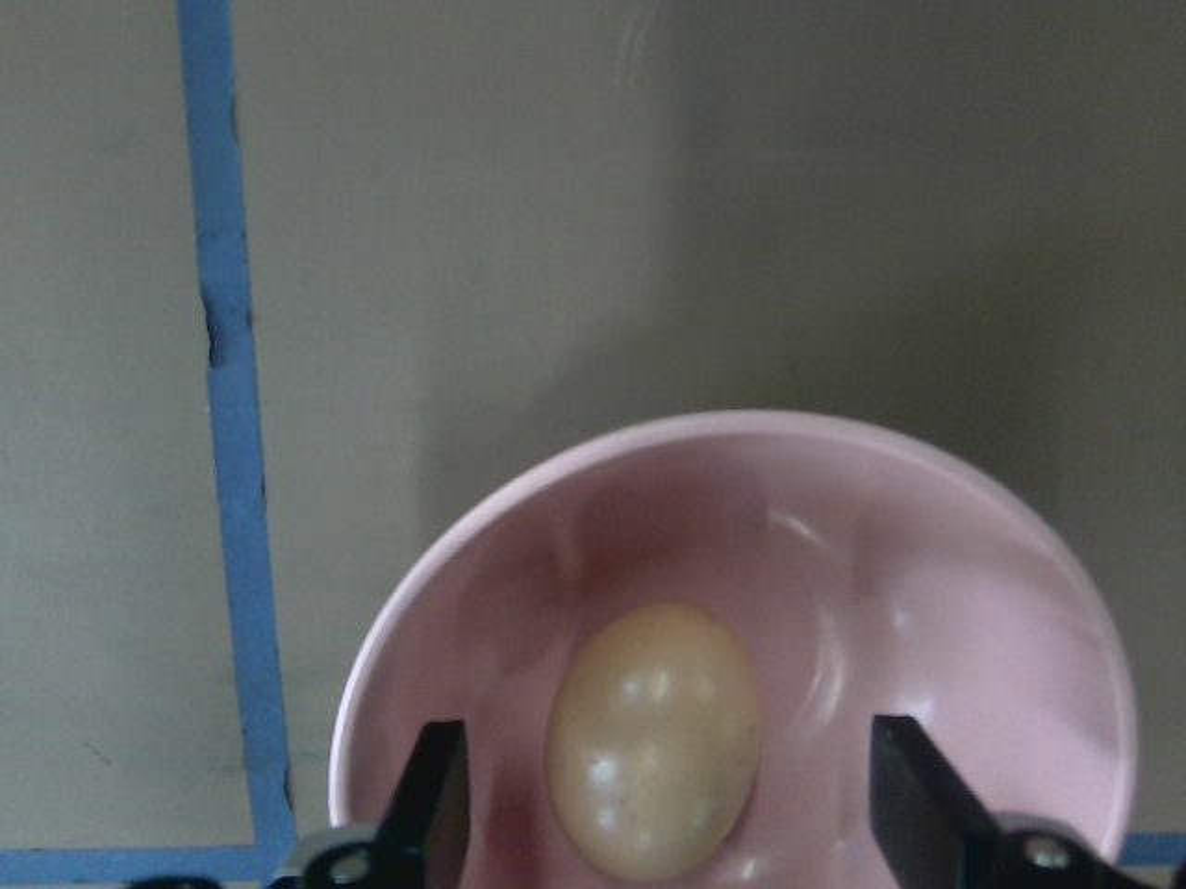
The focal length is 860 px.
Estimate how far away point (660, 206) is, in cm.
17.1
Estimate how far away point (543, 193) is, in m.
0.17
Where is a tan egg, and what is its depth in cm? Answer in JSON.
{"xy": [656, 712], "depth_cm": 16.5}
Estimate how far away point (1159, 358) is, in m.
0.18
